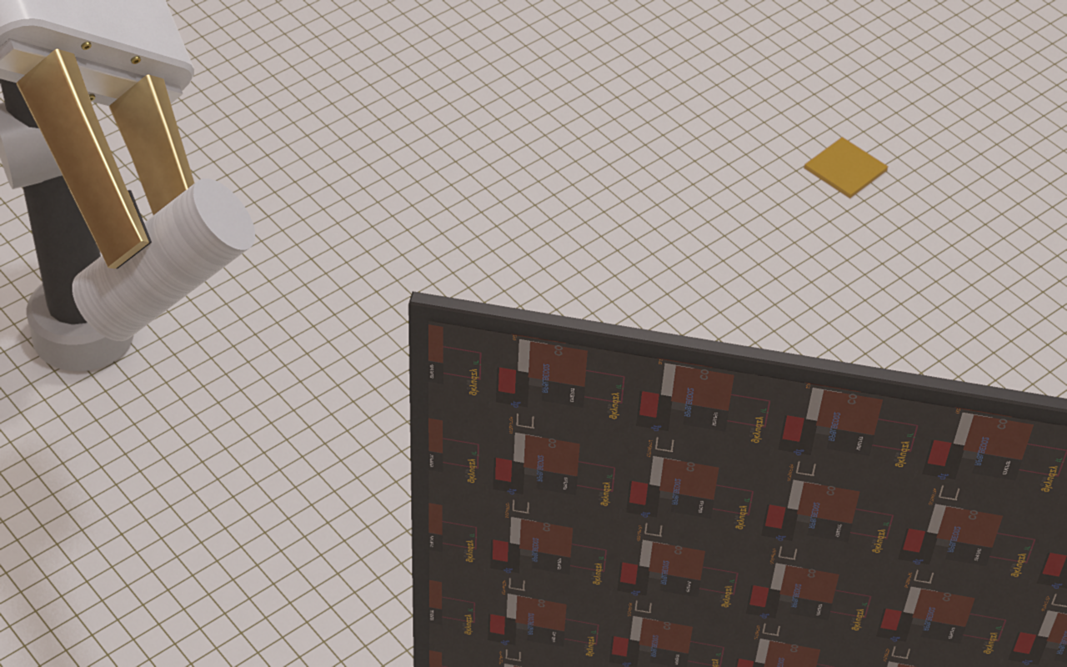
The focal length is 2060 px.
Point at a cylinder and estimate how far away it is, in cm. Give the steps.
Position in the image: (167, 262)
Endpoints: (85, 318), (240, 201)
Size in pixels = √((240 - 85)² + (318 - 201)²) = 194 px
Real size ≈ 9.0 cm
Distance from the camera = focal length × real size / size in pixels = 2060 × 9.0 / 194 = 95.6 cm
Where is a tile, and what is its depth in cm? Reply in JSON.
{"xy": [845, 167], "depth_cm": 156.2}
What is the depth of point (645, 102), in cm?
161.0
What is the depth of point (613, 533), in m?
0.979
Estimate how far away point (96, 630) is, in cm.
126.5
